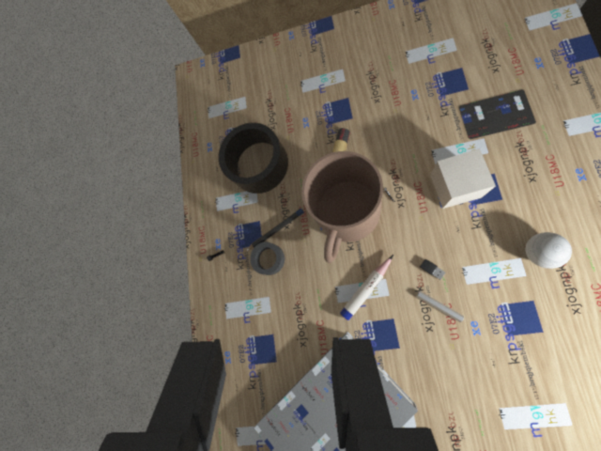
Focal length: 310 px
**how far away is the book near x=315, y=411 from the camera in this shot
Answer in centimeters. Format: JSON**
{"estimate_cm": 38.8}

**Looking at this photo, what's the depth of the marker near x=364, y=290, in centimeters? Format: JSON**
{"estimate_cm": 41.1}

**which one is more distant the pencil near x=277, y=228 or the point at x=122, y=182
Format: JSON**
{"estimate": "point at x=122, y=182"}

